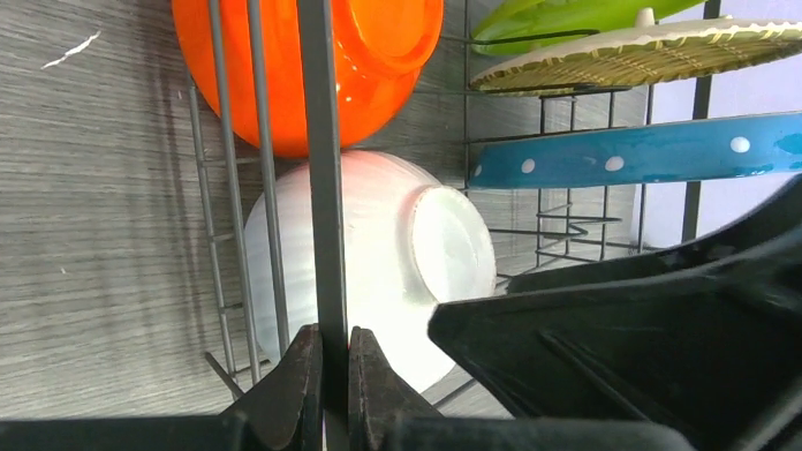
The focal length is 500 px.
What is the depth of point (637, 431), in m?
0.034
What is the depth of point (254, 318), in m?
0.194
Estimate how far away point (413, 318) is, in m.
0.181
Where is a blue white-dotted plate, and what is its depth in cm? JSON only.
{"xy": [750, 144], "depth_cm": 22.1}
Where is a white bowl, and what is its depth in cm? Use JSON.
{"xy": [418, 239], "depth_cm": 17.8}
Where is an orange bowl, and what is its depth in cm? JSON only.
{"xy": [384, 29], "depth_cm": 16.6}
